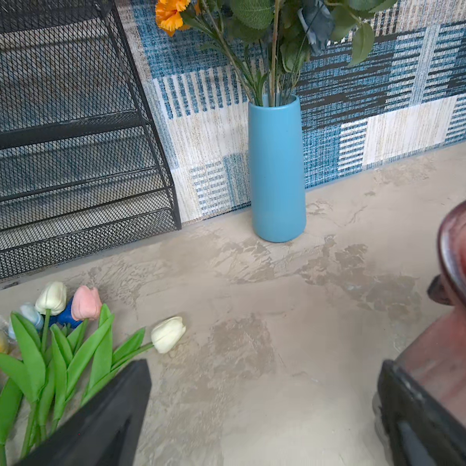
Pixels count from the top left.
**Question:** Please tell me how long the blue vase is. Use cm. Answer in a sentence.
**Answer:** From one end to the other, the blue vase is roughly 20.7 cm.

**Question:** Can I get the width of the blue vase? Use cm. Answer in a sentence.
**Answer:** For the blue vase, the width is 8.3 cm.

